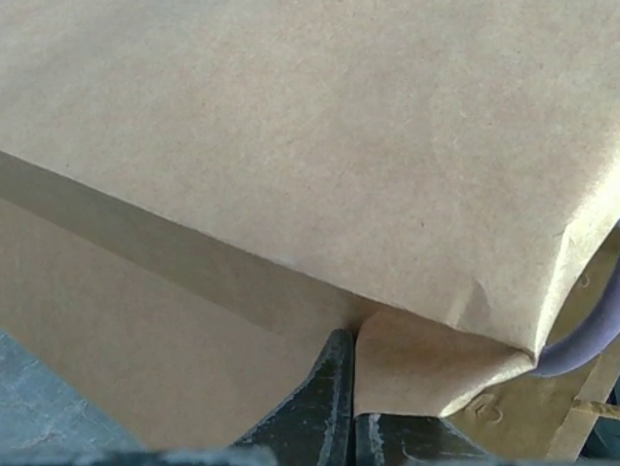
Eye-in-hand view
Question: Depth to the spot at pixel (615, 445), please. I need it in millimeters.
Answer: 471 millimeters

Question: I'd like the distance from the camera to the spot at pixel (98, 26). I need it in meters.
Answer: 0.175 meters

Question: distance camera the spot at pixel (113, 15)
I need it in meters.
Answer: 0.176 meters

